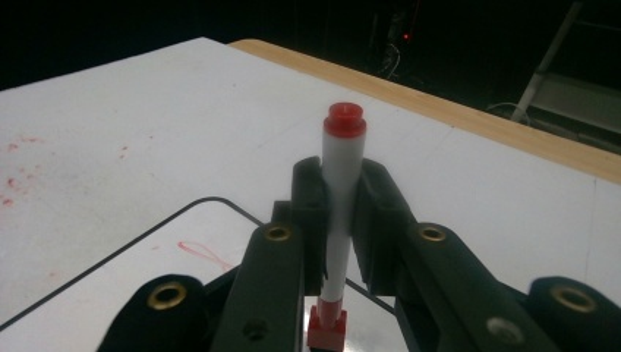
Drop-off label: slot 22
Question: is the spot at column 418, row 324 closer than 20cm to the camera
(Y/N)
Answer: Y

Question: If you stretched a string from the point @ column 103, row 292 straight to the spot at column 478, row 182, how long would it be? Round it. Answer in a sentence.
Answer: I get 26cm.

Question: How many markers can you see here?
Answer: Just one.

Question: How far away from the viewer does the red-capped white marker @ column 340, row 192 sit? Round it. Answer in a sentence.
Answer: That's 9cm.

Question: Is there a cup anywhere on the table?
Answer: No, there isn't.

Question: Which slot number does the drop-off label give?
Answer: The label gives slot 22.

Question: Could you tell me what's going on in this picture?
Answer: A dark gripper is holding a white marker with red ends upright above a white surface, with a small red block-like piece at its lower end. The surface has some red marks and a curved black line, and a light wood edge runs along the far side. The background is mostly dark, with a pale shelf-like structure at the right.

